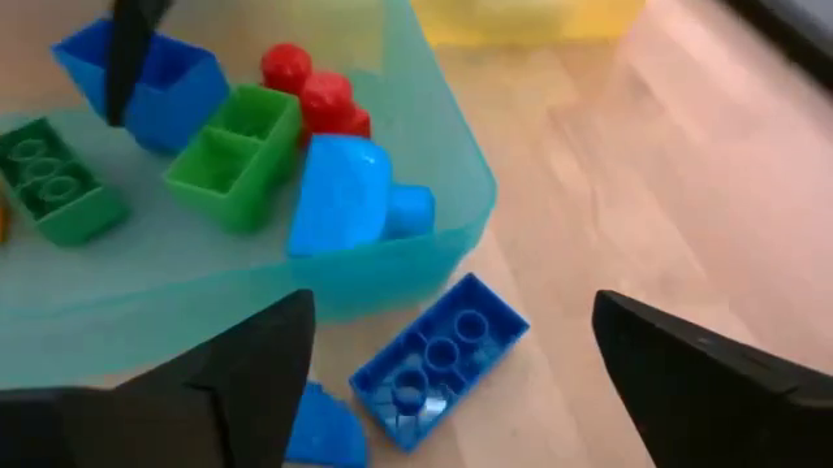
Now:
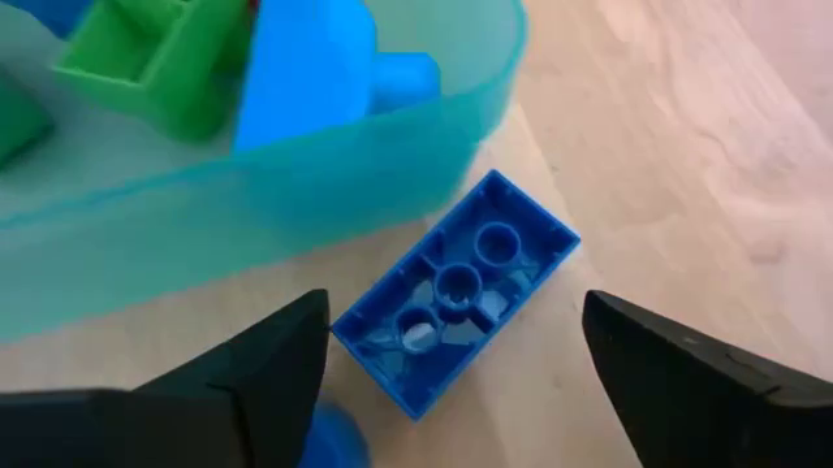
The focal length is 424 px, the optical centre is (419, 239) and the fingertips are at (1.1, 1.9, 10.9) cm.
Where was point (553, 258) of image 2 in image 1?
[510, 338]
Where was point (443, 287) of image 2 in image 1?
[430, 355]
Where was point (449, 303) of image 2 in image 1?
[434, 367]
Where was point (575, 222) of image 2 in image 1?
[527, 313]
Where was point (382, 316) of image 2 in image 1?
[384, 375]
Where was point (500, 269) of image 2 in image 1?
[472, 344]
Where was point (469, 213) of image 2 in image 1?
[451, 303]
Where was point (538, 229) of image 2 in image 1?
[500, 317]
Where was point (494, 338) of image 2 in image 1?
[466, 397]
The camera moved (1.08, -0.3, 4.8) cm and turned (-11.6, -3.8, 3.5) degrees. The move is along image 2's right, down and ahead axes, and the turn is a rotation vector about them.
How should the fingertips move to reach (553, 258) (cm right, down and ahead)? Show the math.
Same point in image 1: (510, 338)
Lens distortion: small
With the camera's turn undone = (510, 338) rotated by (11.6, 3.8, -3.5) degrees = (541, 245)
Shift in y = 245 − 258 = -13 px
Pixels from centre = 245 − 239 = 6 px
Depth = (focal length × move down − pixels from centre × move ahead) ÷ shift = (424 × (-0.3) − 6 × 4.8) ÷ (-13) = (-127.2 − 28.8) ÷ (-13) = -156 ÷ (-13) = 12.0 cm
Right of the camera = (x − centre x) × depth ÷ focal length = (553 − 419) × 12.0 ÷ 424 = 3.8 cm
Down from the camera = (y − centre y) × depth ÷ focal length = (258 − 239) × 12.0 ÷ 424 = 0.5 cm
Offset = (right, down, depth) − fingertips = (3.8, 0.5, 12.0) − (1.1, 1.9, 10.9) = (2.7, -1.4, 1.1) cm
Between the fingers? maybe
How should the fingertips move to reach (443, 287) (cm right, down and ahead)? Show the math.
Same point in image 1: (430, 355)
Lens distortion: small
With the camera's turn undone = (430, 355) rotated by (11.6, 3.8, -3.5) degrees = (462, 265)
Shift in y = 265 − 287 = -22 px
Pixels from centre = 265 − 239 = 26 px
Depth = (focal length × move down − pixels from centre × move ahead) ÷ shift = (424 × (-0.3) − 26 × 4.8) ÷ (-22) = (-127.2 − 124.8) ÷ (-22) = -252 ÷ (-22) = 11.5 cm
Right of the camera = (x − centre x) × depth ÷ focal length = (443 − 419) × 11.5 ÷ 424 = 0.7 cm
Down from the camera = (y − centre y) × depth ÷ focal length = (287 − 239) × 11.5 ÷ 424 = 1.3 cm
Offset = (right, down, depth) − fingertips = (0.7, 1.3, 11.5) − (1.1, 1.9, 10.9) = (-0.4, -0.6, 0.6) cm
Between the fingers? maybe
